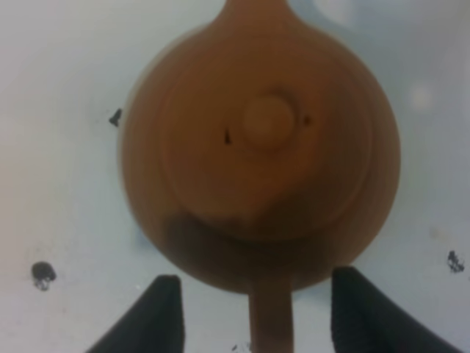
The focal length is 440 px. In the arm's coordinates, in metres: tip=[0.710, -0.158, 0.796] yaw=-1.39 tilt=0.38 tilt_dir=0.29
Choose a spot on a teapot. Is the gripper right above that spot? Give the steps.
Teapot: pixel (261, 147)
Spot straight below the gripper: (251, 257)
Offset right in the picture ≈ 0.005 m
Offset up in the picture ≈ 0.042 m
Picture right, in the arm's axes = (cos(yaw), sin(yaw)) = (cos(-1.39), sin(-1.39)) = (0.180, -0.984)
Picture up, in the arm's axes = (-sin(yaw), cos(yaw)) = (0.984, 0.180)
Move = offset right × picture right + offset up × picture up = 0.005 × (0.180, -0.984) + 0.042 × (0.984, 0.180) = (0.042, 0.003) m
New position = tip + move = (0.710, -0.158) + (0.042, 0.003) = (0.752, -0.155) m
Distance to move = √(0.042² + 0.003²) = 0.042 m
Lined up (within 0.02 m)? 0.042 ≥ 0.02, so no
